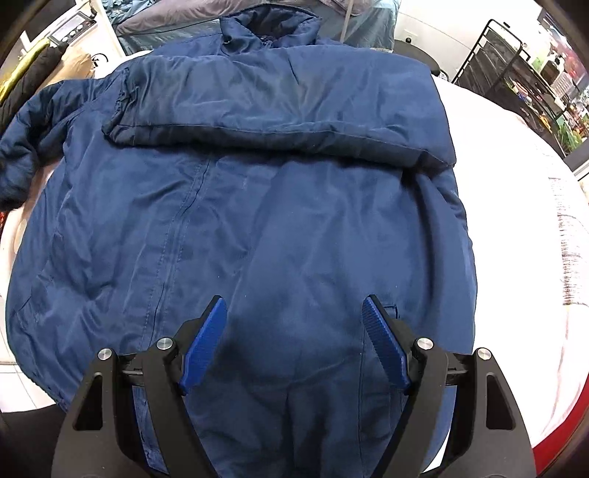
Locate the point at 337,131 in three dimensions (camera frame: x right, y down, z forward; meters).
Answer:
(0.040, -0.096, 0.189)

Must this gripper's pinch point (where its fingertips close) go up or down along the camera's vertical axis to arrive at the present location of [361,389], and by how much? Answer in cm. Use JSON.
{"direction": "down", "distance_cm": 8.5}

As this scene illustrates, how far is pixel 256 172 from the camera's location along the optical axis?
0.683 feet

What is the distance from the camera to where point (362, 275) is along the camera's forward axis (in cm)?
17.4

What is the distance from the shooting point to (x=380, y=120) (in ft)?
0.649

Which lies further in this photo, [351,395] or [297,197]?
[297,197]

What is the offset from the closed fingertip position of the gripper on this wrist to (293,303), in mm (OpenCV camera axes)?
(-1, 14, 39)

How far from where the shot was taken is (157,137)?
203 millimetres

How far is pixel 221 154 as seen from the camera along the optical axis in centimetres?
21.6

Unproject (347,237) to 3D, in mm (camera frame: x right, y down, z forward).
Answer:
(45, 1, 186)

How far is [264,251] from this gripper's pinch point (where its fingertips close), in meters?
0.063

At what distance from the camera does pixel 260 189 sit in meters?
0.202

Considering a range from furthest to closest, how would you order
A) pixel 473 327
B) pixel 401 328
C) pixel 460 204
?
pixel 460 204 → pixel 473 327 → pixel 401 328

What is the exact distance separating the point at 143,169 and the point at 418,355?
0.282 meters

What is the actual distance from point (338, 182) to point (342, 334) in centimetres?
13.3

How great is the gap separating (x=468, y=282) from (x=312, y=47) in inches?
13.29

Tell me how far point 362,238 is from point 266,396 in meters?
0.152

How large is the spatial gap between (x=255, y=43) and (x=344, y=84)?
204 mm

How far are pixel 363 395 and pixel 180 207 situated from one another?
23.0cm

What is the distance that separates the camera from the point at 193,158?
0.698 ft

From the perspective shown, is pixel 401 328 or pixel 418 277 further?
pixel 418 277

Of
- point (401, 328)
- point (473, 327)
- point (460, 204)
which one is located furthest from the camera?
point (460, 204)

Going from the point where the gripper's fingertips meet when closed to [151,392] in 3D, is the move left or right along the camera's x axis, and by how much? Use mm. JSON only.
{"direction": "left", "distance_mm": 46}

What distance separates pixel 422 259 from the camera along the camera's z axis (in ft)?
0.572

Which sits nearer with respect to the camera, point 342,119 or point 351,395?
point 351,395

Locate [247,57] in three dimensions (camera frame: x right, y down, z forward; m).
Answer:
(-0.062, -0.244, 0.231)

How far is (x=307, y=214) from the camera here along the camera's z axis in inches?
7.62
